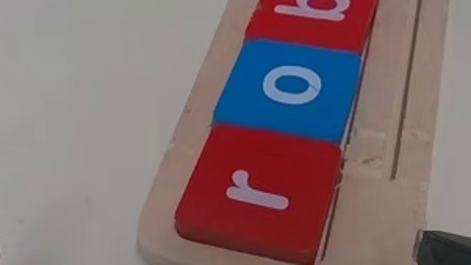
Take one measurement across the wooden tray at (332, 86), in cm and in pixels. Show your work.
Actual span ≈ 5.7 cm
Endpoints: (201, 71), (437, 98)
Span in the image = √((437 − 201)² + (98 − 71)²) = 238 px
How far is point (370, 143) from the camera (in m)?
0.137
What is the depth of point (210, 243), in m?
0.127
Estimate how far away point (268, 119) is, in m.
0.139
